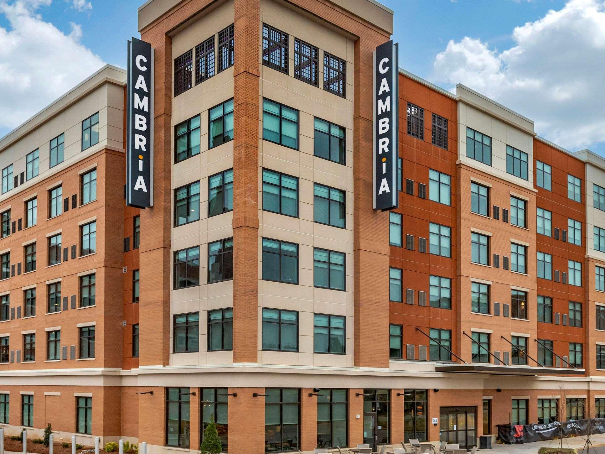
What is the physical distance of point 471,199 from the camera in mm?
47053

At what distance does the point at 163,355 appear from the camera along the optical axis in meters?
36.2

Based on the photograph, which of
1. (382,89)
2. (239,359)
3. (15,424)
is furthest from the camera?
(15,424)

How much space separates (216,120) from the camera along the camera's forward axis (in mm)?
35080

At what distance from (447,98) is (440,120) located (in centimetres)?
162

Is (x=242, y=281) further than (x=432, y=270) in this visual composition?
No

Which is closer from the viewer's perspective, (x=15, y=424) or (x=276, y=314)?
(x=276, y=314)

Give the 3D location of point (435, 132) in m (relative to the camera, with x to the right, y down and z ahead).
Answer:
(8.06, -5.75, 45.02)

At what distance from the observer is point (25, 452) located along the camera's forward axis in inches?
1538

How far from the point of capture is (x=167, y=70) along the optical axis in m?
38.3

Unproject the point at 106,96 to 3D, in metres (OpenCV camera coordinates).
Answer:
(-11.65, -7.72, 43.02)

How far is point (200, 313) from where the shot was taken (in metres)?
34.7

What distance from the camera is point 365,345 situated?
37455 mm

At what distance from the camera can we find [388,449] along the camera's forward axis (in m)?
37.9

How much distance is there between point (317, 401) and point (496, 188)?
2190 centimetres

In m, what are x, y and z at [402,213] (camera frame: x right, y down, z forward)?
(5.71, -0.76, 42.28)

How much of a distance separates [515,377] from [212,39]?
2980 centimetres

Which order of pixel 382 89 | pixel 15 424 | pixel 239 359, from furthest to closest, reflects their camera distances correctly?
1. pixel 15 424
2. pixel 382 89
3. pixel 239 359

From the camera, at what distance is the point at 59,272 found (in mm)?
46528

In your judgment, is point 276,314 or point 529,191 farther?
point 529,191

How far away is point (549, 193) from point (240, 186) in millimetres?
31280

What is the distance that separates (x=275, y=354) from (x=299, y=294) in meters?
3.19

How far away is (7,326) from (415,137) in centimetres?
3206
